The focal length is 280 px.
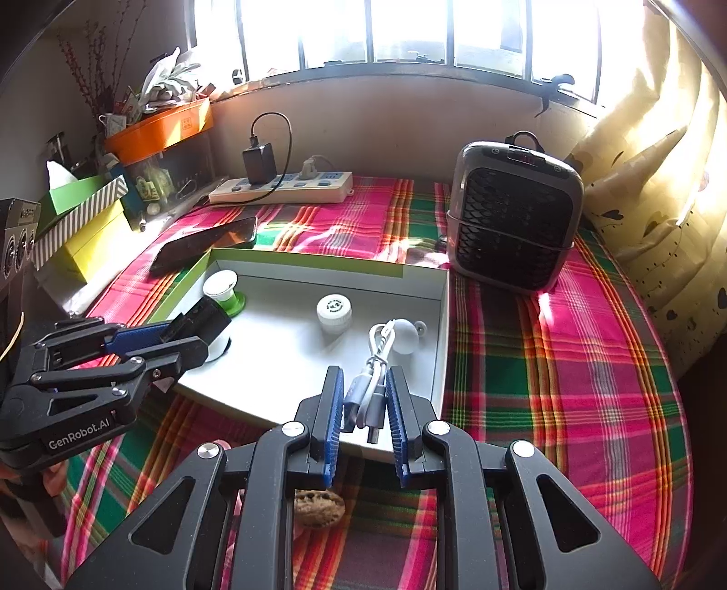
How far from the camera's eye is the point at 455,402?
17.8 centimetres

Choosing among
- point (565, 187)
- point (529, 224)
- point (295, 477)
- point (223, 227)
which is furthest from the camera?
point (223, 227)

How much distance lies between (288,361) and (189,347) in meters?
0.084

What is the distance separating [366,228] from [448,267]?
4.66 inches

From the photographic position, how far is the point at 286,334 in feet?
0.736

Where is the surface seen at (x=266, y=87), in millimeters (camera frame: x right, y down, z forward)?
(-195, -451, 426)

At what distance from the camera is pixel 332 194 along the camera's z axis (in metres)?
0.387

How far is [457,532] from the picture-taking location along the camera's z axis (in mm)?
40

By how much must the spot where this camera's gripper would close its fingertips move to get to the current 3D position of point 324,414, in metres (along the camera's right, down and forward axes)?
(-0.013, -0.002, -0.046)

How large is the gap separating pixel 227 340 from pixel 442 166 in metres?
0.449

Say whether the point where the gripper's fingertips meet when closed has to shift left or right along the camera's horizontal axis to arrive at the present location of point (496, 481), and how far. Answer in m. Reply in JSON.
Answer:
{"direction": "right", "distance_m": 0.037}

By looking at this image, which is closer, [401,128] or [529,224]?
[529,224]

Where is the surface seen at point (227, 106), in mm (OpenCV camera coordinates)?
(-301, -447, 460)

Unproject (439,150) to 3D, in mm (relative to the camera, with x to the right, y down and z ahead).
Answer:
(138, -275, 433)

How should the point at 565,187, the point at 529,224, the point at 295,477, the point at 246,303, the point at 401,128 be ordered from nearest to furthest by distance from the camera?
the point at 295,477
the point at 565,187
the point at 529,224
the point at 246,303
the point at 401,128

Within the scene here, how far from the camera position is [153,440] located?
156mm

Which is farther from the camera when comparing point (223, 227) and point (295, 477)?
point (223, 227)

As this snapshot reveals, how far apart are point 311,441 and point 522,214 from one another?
0.709 ft

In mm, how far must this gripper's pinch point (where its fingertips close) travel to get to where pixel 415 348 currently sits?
77

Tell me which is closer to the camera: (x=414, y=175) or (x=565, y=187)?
(x=565, y=187)

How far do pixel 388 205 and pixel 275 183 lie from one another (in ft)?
0.608

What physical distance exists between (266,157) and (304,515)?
1.530 feet

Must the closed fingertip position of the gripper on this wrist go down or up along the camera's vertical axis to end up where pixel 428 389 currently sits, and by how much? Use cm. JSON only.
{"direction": "down", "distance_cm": 2.2}

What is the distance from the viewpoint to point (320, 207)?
0.390m

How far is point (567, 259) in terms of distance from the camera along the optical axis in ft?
0.950

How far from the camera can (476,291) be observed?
0.251 meters

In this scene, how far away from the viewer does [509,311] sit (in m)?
0.232
